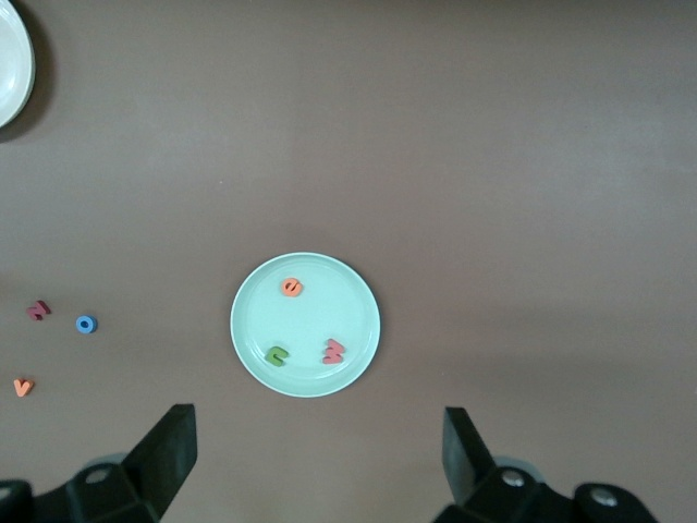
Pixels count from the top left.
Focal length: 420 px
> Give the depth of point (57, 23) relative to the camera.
53.7 cm.
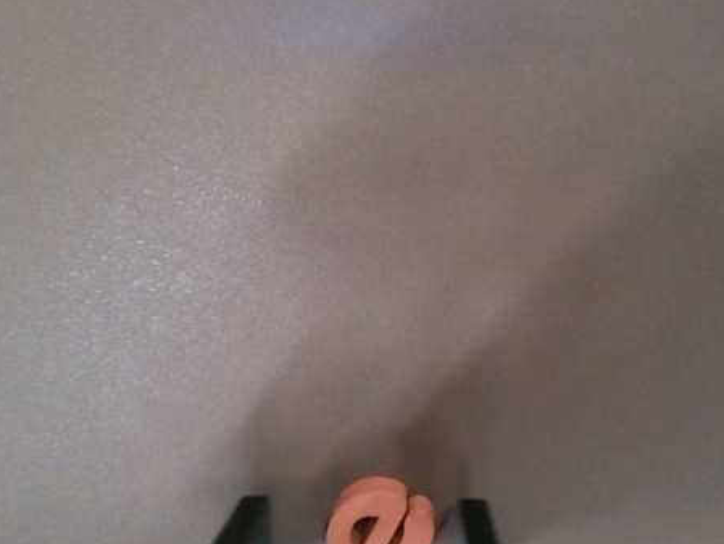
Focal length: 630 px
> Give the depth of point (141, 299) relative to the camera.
15.5 cm.
